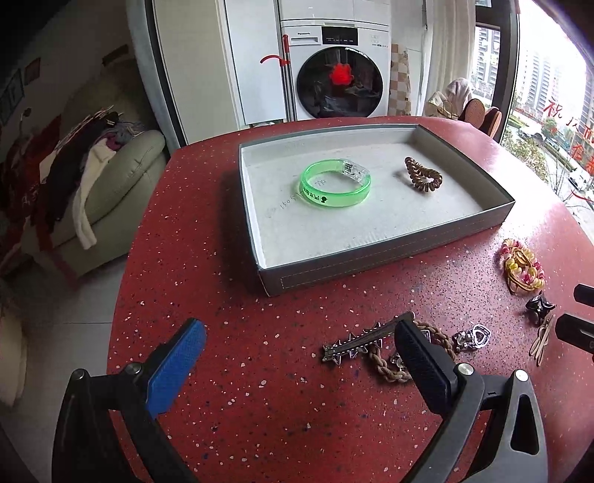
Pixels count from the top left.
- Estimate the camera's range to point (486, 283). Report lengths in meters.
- 0.154 meters
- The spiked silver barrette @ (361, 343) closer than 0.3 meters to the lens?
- yes
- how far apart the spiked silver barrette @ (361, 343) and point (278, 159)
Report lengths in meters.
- 0.255 meters
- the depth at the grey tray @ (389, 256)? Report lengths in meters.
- 0.167 meters
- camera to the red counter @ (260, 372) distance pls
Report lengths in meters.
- 0.134 meters
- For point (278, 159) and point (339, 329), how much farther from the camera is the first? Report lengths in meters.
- 0.146 meters
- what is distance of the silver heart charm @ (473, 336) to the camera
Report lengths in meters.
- 0.124 meters
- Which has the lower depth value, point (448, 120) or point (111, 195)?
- point (448, 120)
